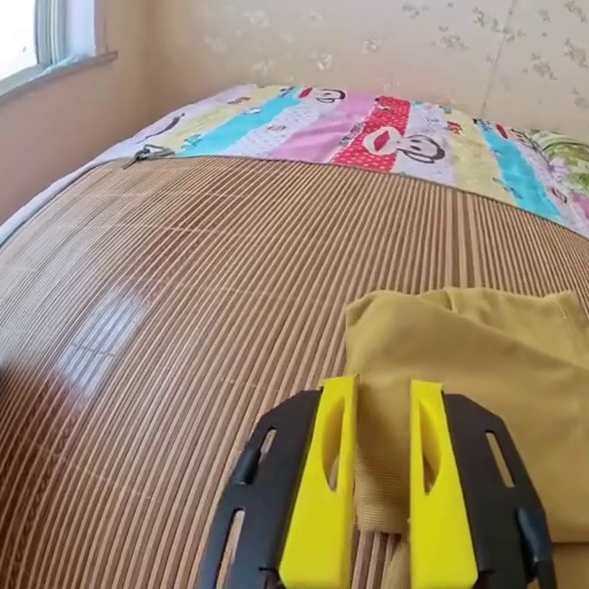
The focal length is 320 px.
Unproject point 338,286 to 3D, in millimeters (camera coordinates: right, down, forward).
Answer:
(55, -11, 419)

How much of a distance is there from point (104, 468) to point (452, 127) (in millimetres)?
1352

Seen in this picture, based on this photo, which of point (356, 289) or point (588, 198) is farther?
point (588, 198)

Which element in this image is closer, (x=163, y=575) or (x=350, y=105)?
(x=163, y=575)

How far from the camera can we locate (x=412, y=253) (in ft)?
1.54

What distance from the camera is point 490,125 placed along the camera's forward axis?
119.9 centimetres

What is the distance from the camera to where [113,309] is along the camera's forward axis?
425mm

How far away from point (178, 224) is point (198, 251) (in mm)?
108

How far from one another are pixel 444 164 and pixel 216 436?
82.0cm

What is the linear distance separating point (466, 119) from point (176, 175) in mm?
1156

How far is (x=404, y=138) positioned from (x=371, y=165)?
0.915 ft

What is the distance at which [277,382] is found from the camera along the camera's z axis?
1.042 feet

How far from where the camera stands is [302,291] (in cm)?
41.6

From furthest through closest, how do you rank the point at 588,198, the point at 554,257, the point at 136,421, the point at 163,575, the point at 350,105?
the point at 350,105, the point at 588,198, the point at 554,257, the point at 136,421, the point at 163,575

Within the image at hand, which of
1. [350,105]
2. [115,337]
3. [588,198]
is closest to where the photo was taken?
[115,337]

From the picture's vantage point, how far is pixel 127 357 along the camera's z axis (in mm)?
361

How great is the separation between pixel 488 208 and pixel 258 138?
62.7 cm

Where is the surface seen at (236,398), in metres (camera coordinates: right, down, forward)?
(-0.058, 0.096, 0.307)

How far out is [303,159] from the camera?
2.497 feet

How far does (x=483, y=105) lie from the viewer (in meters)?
1.25

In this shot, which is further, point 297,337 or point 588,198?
point 588,198

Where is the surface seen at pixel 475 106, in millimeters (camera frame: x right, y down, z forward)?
(736, -925, 1265)

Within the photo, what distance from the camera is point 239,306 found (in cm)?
40.3
